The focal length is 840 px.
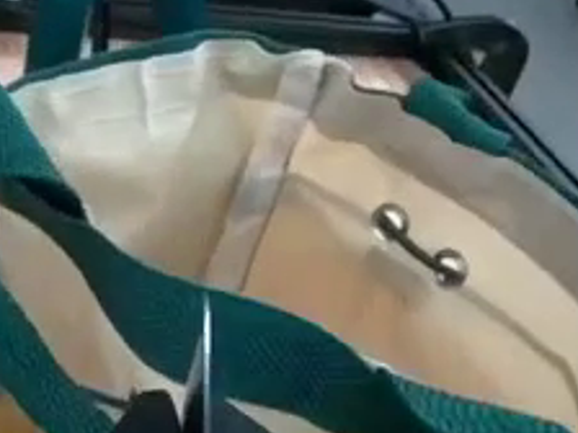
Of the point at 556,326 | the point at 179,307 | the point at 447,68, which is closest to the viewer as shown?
the point at 179,307

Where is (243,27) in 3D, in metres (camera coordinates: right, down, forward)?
(-0.032, -0.124, 0.575)

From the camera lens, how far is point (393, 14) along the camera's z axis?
0.642 meters

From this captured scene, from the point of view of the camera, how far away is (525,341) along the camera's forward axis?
202mm

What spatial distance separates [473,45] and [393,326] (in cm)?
43.7

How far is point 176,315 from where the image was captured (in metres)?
0.151

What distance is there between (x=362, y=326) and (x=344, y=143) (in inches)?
1.88

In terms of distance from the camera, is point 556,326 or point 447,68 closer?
point 556,326

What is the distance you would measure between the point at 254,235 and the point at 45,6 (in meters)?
0.084

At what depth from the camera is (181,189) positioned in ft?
0.768

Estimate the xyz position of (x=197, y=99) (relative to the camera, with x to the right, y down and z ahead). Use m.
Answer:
(-0.025, -0.031, 0.227)

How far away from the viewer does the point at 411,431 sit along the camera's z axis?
0.143 m

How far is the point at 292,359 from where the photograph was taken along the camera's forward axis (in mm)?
146

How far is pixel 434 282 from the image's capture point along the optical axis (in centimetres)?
21.6

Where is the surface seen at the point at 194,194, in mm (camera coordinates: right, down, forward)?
(-27, -6, 236)

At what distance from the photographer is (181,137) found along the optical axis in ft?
0.754

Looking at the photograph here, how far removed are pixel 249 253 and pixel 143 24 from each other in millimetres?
343

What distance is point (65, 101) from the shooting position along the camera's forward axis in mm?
211

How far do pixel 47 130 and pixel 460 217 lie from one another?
103mm

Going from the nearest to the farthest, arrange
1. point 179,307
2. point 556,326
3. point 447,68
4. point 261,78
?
point 179,307
point 556,326
point 261,78
point 447,68

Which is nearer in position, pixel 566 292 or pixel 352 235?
pixel 566 292

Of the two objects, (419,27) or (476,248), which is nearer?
(476,248)
